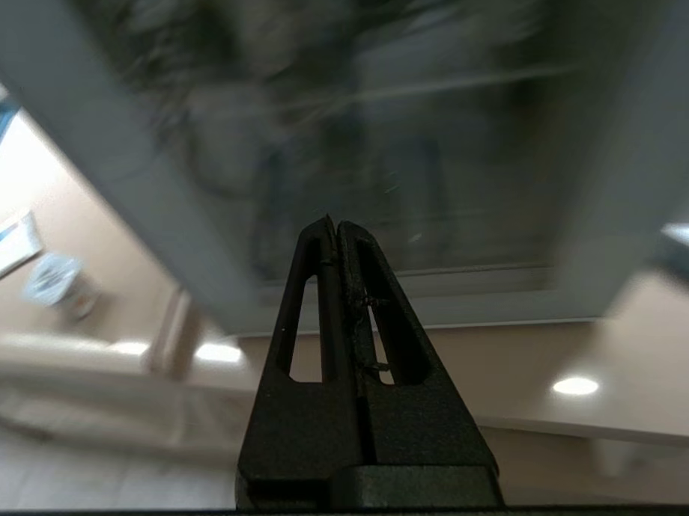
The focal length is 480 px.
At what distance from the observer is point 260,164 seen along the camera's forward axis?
311 mm

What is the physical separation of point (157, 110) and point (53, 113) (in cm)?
6.1

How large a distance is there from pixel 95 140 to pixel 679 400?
0.503 metres

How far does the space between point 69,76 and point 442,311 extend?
0.355 metres

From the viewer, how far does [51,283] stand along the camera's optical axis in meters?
0.534

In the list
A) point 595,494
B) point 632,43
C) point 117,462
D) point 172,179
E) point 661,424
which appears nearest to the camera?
point 632,43

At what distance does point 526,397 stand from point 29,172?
78.3cm

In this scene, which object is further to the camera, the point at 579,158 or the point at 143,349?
the point at 143,349

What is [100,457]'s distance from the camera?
1.345 m

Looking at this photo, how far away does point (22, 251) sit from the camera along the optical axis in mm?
641

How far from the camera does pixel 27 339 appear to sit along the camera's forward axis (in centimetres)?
56.8

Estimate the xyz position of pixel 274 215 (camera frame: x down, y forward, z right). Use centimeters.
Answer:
(-3.1, 35.1, -5.2)

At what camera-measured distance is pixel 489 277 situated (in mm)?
419

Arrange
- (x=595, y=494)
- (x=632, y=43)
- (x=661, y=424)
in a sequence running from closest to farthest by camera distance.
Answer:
(x=632, y=43), (x=661, y=424), (x=595, y=494)

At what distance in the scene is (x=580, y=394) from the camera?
0.454 m

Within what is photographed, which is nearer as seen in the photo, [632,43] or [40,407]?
[632,43]

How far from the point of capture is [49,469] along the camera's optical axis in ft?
4.469

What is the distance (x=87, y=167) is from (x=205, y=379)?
280 millimetres

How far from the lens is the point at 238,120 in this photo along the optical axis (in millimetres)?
280

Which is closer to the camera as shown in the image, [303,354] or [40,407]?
[303,354]

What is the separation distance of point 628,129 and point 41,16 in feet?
1.010

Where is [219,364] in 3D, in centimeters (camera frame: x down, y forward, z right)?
(11.5, 51.3, -13.6)

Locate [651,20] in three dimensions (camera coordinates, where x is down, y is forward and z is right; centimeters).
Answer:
(-10.5, 22.8, 13.4)
